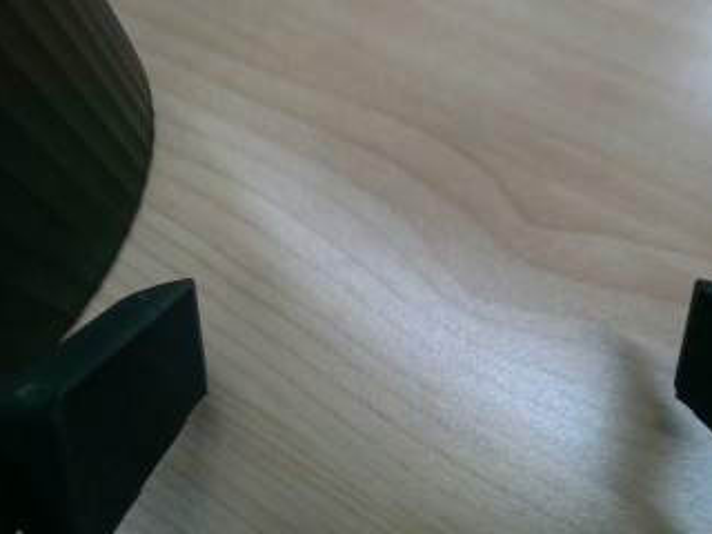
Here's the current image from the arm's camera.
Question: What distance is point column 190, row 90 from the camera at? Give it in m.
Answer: about 0.157 m

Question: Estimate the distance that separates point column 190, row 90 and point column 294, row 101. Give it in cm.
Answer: about 3.5 cm

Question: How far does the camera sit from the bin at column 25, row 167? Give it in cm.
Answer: about 10.1 cm

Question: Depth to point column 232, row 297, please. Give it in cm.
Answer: about 12.5 cm

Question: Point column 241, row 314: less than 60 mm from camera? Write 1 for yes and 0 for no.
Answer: 0

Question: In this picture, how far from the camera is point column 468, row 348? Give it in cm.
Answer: about 11.0 cm

